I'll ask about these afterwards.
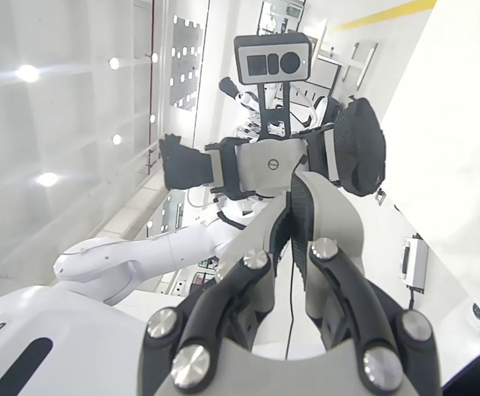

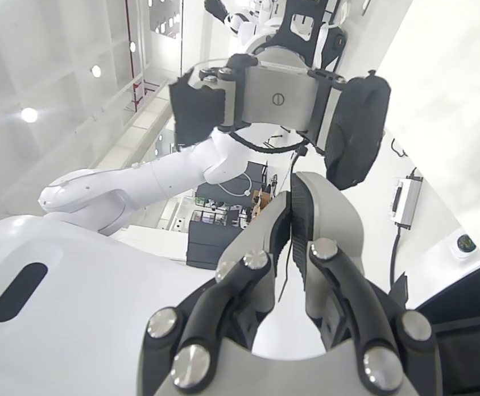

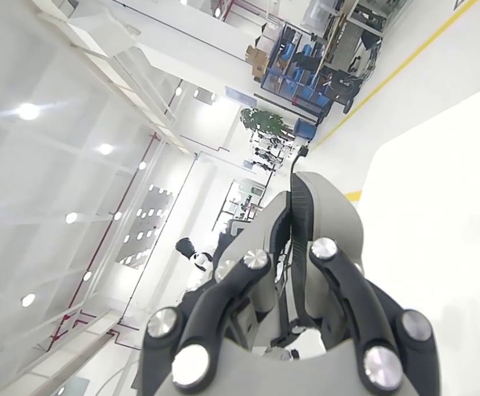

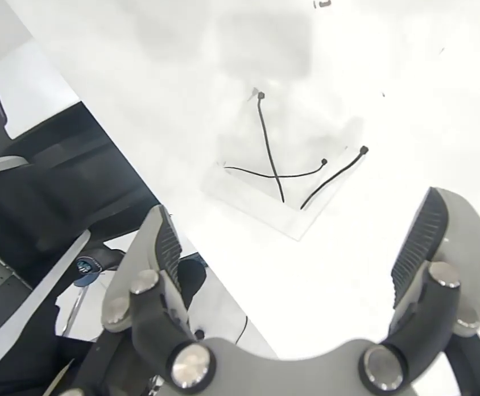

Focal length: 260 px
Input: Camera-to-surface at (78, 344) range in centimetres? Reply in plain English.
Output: Depth: 96.1 centimeters.
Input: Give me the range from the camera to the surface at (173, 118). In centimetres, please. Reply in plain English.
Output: That's 23.3 centimeters.
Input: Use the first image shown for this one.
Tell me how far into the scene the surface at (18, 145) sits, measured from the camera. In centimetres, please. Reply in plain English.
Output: 469.9 centimeters.
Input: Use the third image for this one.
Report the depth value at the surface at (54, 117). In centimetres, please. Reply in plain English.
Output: I'd estimate 513.3 centimeters.
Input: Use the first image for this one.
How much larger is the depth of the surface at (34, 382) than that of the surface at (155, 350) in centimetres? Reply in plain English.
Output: The surface at (34, 382) sits 27.4 centimeters further back.
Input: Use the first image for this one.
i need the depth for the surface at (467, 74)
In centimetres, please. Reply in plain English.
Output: Depth: 36.3 centimeters.
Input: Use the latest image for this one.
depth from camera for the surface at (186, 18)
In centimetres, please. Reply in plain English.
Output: 19.2 centimeters, roughly.
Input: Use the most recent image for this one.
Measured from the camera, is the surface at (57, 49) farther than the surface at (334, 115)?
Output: yes
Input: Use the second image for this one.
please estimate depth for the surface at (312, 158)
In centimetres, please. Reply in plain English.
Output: It's about 312.8 centimeters away.
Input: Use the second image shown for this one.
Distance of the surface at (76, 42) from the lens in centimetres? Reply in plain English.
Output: About 540.5 centimeters from the camera.
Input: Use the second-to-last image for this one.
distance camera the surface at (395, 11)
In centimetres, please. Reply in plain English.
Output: About 309.4 centimeters.
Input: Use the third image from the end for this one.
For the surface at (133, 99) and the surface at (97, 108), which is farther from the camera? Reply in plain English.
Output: The surface at (133, 99), I'd say.
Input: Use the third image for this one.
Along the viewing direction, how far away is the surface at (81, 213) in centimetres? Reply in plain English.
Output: 648.7 centimeters or so.
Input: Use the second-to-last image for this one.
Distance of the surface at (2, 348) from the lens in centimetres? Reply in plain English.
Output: Looks like 570.5 centimeters.
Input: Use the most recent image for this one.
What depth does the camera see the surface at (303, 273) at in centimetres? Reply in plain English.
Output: It's roughly 28.2 centimeters from the lens.
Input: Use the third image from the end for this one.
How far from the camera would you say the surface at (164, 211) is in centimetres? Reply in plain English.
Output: Around 669.2 centimeters.
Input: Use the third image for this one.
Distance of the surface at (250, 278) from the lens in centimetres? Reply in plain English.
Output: Around 8.2 centimeters.
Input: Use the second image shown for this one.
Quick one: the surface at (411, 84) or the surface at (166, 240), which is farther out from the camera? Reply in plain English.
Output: It would be the surface at (166, 240).
